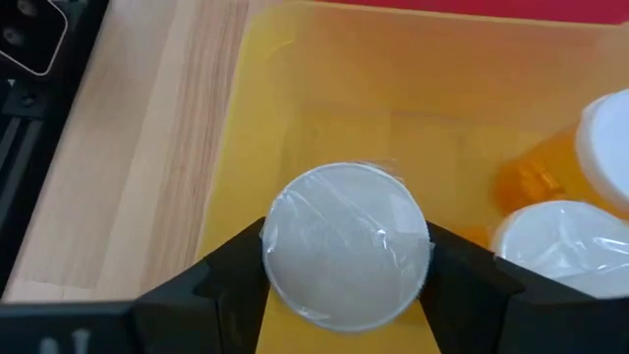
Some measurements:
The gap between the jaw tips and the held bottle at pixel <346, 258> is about 2.6 centimeters.
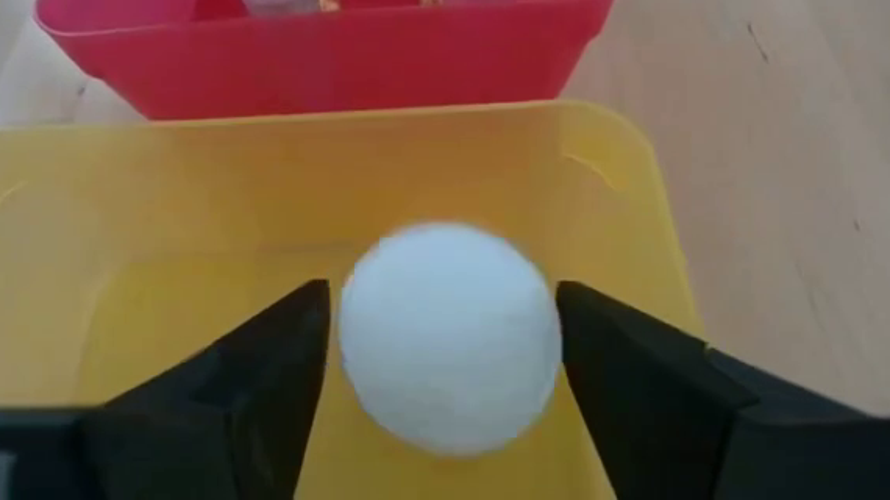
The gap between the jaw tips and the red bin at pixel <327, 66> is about 9.5 centimeters.
